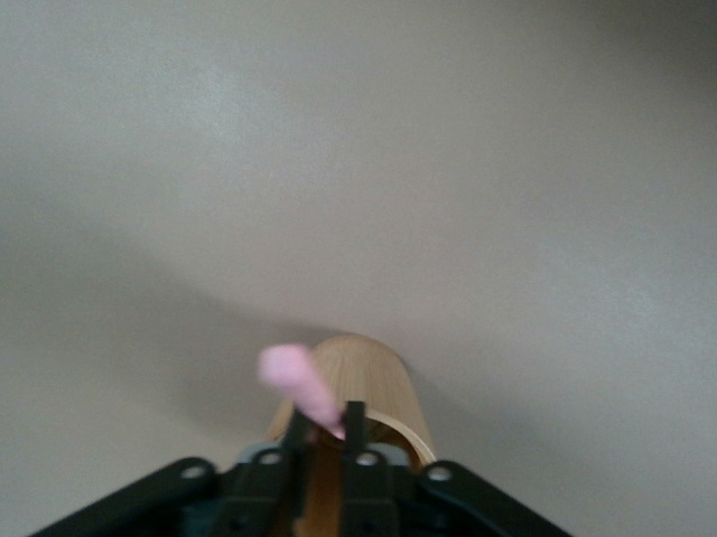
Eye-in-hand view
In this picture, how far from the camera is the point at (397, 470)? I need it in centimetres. 11.8 cm, roughly.
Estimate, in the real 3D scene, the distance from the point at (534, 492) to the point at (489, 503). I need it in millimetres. Best guess: 248 mm.
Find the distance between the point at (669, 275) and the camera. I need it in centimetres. Looks like 29.0 cm.
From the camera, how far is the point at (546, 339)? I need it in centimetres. I'd say 29.3 cm.
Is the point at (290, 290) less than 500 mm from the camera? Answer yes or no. yes
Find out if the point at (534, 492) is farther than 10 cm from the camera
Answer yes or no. yes
